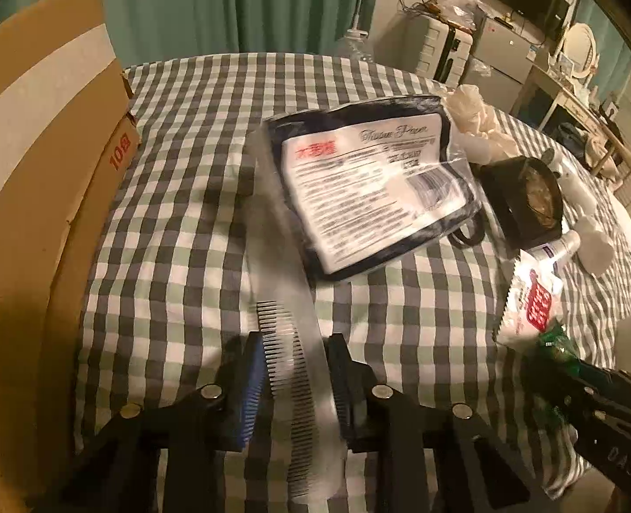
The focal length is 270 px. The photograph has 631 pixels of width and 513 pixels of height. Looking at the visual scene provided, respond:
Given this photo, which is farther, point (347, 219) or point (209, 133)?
point (209, 133)

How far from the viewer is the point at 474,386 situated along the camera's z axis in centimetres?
10.1

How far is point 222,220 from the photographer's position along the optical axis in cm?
12.5

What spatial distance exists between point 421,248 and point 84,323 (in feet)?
0.551

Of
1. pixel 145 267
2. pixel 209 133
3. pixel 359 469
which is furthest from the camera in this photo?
pixel 209 133

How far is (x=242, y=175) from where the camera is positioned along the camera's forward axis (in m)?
0.140

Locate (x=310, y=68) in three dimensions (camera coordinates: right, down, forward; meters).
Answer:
(-0.001, -0.175, 0.210)

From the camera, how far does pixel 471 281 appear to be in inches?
4.95

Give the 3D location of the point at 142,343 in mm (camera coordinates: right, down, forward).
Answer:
(-72, 36, 93)

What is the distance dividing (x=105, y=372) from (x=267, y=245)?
3.82 inches

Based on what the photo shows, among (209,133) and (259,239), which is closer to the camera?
(259,239)

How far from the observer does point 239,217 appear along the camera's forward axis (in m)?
0.126

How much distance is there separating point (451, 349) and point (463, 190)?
8.6cm

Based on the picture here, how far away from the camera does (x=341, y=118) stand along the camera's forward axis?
0.354ft

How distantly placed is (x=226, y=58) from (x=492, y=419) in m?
0.346

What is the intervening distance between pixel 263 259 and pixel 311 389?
2.32 inches

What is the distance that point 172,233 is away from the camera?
0.117 metres

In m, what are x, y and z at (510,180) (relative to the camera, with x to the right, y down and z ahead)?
(0.142, -0.057, 0.154)

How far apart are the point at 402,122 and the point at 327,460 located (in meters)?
0.152

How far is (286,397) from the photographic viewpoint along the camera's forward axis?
0.095m

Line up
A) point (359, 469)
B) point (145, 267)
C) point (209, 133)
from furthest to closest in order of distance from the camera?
point (209, 133) → point (145, 267) → point (359, 469)

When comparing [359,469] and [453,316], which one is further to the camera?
[453,316]

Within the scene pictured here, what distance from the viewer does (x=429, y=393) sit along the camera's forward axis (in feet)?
0.321
